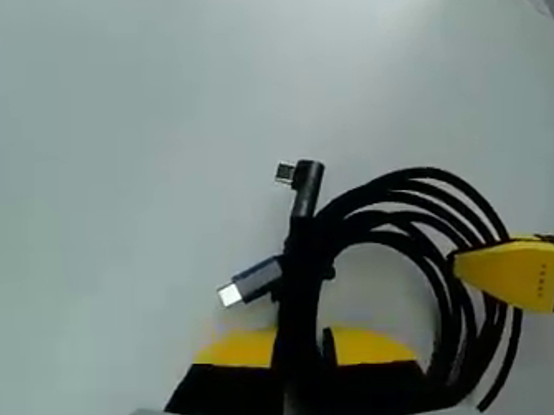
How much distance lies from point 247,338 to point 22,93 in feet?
0.52

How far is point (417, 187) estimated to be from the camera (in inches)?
5.50

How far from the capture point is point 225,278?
13.2 centimetres

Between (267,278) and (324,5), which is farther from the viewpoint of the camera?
(324,5)

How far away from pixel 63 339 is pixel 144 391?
3.5 cm

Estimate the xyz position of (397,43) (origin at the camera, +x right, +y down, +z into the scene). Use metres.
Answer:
(0.097, -0.132, 0.247)

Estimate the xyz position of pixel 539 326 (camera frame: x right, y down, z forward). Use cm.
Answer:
(16.2, 8.0, 16.4)

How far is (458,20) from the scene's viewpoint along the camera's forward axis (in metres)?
0.33

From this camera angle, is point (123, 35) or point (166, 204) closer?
point (166, 204)

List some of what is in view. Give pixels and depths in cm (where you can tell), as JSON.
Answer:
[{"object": "white table", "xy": [96, 30], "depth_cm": 16.7}, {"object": "black cable", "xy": [419, 262]}]

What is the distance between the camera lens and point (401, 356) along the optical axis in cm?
9.2

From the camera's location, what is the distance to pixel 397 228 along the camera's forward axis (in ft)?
0.48

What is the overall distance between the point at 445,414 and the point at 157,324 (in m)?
0.10

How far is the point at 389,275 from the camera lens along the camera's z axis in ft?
0.50

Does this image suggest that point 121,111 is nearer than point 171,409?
No

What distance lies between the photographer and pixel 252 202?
0.15 metres

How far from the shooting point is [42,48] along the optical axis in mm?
151

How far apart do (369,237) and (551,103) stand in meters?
0.38
